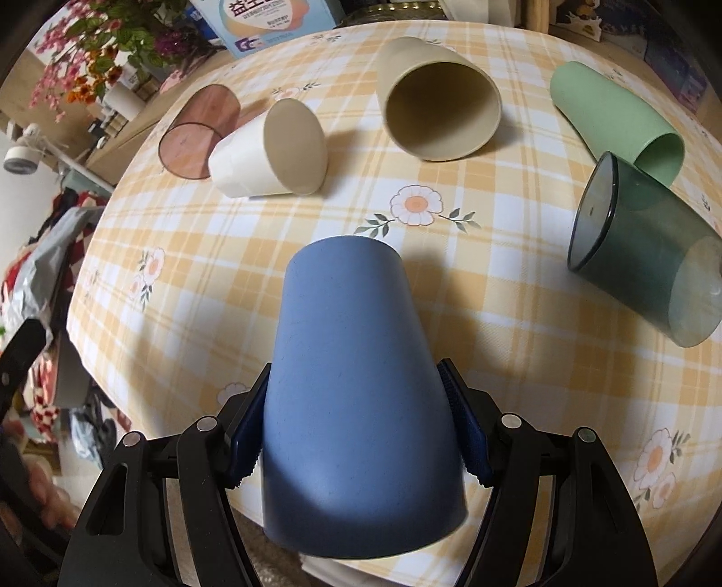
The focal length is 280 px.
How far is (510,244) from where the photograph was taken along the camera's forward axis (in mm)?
135

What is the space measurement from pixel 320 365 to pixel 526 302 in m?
0.109

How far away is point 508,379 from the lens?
0.117 metres

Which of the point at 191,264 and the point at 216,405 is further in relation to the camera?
the point at 191,264

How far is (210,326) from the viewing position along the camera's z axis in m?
0.175

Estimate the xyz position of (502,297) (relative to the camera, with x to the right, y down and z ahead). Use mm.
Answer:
(74, -1, 129)

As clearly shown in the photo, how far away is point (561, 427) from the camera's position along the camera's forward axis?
0.101 meters

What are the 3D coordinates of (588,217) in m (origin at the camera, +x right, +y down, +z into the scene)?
(0.114, -0.041, 0.098)

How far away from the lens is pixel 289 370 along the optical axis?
3.32 inches

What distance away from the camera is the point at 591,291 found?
0.373 feet

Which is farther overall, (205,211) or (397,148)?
(205,211)

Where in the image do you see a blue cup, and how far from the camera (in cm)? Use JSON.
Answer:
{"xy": [357, 397], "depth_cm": 7.3}

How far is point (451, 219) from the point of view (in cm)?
14.8

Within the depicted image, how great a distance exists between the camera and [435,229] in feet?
0.489

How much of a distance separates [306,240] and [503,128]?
16.6 cm

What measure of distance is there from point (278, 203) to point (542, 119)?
0.221 meters

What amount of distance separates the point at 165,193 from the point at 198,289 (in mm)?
168

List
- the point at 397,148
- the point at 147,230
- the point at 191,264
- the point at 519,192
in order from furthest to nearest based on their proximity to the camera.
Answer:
1. the point at 147,230
2. the point at 191,264
3. the point at 397,148
4. the point at 519,192
